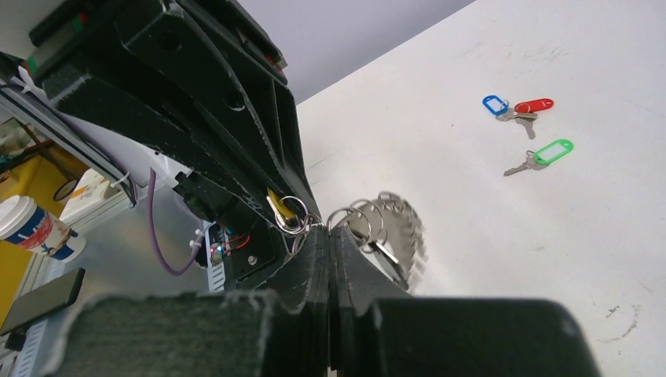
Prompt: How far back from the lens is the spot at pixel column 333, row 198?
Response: 51.6 cm

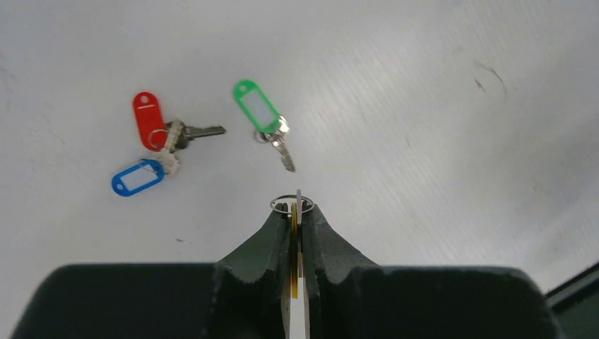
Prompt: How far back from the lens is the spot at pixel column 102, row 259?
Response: 27.8 cm

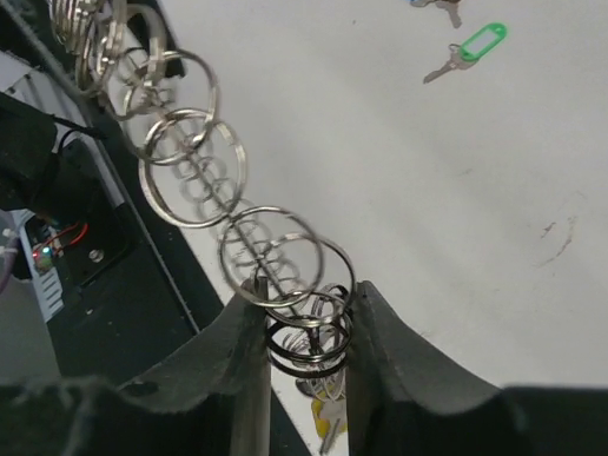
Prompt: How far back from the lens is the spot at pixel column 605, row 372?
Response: 30.8 cm

